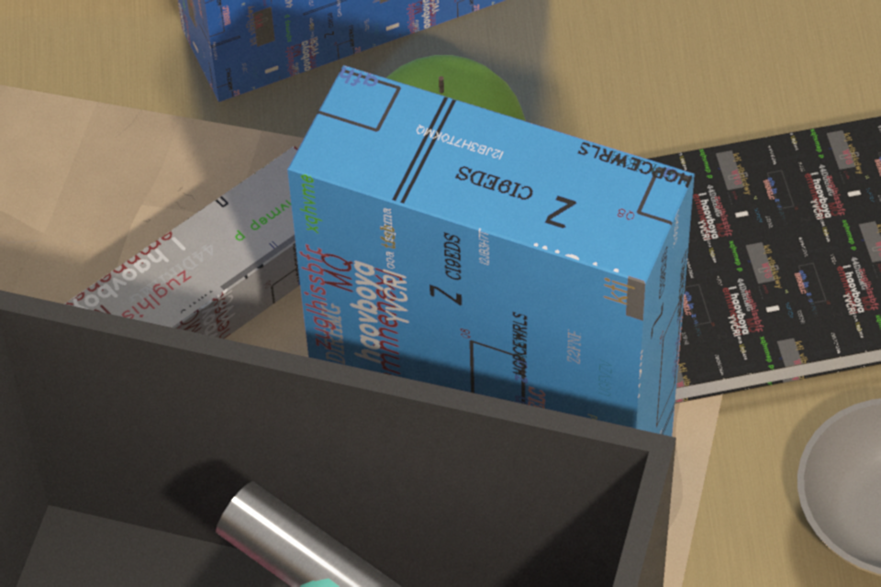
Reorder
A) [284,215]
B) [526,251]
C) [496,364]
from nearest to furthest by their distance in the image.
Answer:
[526,251], [496,364], [284,215]

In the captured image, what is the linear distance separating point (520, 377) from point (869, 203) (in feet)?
0.83

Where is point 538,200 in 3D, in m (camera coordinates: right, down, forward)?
(0.040, -0.038, 1.199)

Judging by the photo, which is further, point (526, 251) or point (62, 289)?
point (62, 289)

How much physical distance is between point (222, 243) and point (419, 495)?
0.20 metres

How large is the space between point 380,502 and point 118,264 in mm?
239

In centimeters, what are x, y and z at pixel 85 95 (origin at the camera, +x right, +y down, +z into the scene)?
(-18.3, -10.2, 150.5)

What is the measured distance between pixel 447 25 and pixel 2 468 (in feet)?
1.25

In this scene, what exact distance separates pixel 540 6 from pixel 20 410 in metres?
0.39

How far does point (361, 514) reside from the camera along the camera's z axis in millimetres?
1289

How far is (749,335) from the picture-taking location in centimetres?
139.5

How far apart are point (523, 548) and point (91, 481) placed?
20.6 cm

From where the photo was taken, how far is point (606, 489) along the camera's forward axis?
1214mm

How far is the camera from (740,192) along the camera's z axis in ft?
4.73

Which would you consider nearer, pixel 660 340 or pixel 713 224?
pixel 660 340

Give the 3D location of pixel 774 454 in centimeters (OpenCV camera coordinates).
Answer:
(15.7, 7.6, 137.6)

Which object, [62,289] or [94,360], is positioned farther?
[62,289]

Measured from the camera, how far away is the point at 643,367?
1.24 meters

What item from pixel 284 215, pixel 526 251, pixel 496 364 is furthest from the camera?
pixel 284 215

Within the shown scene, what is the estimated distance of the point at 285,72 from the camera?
1503 mm

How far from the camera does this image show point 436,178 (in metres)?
1.21

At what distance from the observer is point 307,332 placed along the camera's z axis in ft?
4.31

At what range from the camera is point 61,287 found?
143.7cm
